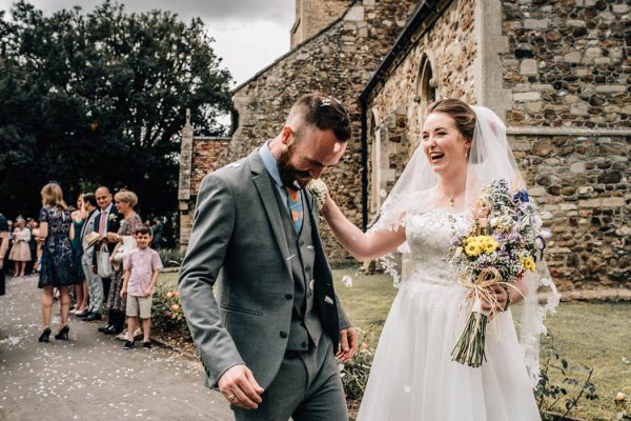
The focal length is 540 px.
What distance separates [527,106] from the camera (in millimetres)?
8836

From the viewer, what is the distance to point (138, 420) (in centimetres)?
459

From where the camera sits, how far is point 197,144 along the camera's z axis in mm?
22500

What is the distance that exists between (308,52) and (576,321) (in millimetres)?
13864

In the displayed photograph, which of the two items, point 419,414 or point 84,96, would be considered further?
point 84,96

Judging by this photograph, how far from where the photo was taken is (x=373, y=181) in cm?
1697

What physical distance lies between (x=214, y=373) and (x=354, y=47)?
1822 cm

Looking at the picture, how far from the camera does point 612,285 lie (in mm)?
9000

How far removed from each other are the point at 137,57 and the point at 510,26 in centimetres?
2993

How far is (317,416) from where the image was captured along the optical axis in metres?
2.32

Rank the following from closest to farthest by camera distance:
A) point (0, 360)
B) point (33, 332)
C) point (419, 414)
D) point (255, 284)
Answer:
point (255, 284) < point (419, 414) < point (0, 360) < point (33, 332)

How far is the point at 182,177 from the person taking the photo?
68.7 feet

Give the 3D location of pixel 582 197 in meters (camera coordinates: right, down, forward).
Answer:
(4.47, -0.22, 9.01)

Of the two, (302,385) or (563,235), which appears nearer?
(302,385)

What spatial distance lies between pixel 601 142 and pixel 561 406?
6.15 m

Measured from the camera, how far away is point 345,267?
17.2 metres

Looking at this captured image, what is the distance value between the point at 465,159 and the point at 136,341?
600 cm

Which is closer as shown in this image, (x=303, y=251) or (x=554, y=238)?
(x=303, y=251)

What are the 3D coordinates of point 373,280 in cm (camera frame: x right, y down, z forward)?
(144, 173, 1327)

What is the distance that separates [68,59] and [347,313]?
30.2 meters

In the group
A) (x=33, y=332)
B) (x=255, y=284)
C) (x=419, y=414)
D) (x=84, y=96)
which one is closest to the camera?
(x=255, y=284)

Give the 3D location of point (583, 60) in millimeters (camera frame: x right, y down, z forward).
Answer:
(4469, -2502, 8961)

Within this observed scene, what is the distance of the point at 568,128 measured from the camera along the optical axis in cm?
891
